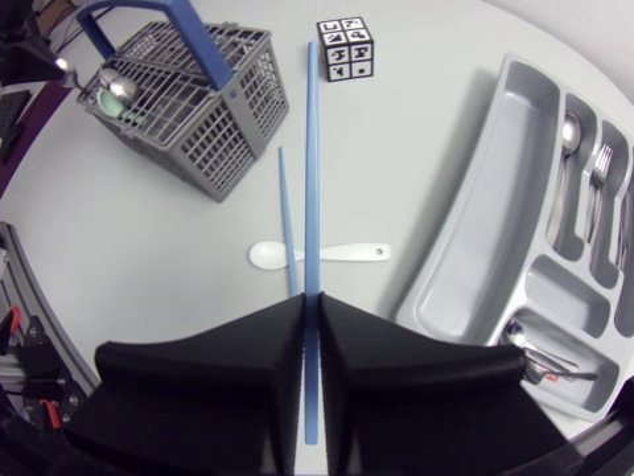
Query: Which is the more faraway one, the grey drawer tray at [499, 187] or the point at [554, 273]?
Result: Farther: the grey drawer tray at [499, 187]
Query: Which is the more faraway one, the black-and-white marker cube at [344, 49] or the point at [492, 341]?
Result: Farther: the black-and-white marker cube at [344, 49]
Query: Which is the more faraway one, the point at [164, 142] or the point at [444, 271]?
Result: Farther: the point at [444, 271]
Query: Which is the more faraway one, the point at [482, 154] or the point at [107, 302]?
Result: Farther: the point at [107, 302]
